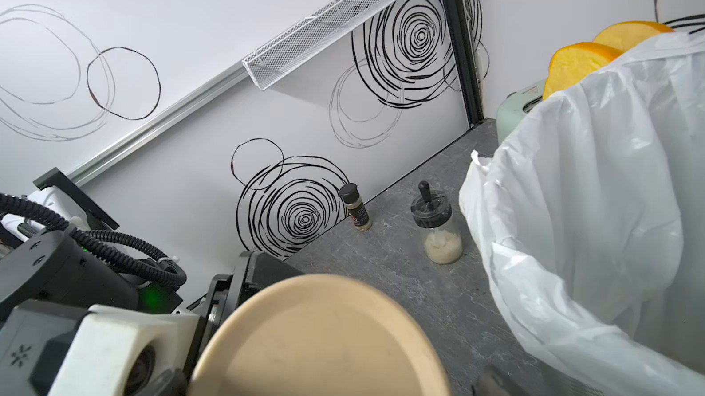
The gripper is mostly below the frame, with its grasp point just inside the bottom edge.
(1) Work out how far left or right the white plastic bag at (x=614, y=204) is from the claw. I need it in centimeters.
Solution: 23.4 cm to the right
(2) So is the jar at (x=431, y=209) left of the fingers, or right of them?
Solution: Right
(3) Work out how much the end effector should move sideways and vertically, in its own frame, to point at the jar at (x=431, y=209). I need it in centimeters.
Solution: 15.3 cm to the right and 12.0 cm down
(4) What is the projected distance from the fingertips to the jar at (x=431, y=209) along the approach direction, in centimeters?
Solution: About 36.2 cm
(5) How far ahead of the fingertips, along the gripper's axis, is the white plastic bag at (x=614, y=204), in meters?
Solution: About 0.164 m
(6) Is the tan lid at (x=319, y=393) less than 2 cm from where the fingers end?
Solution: Yes
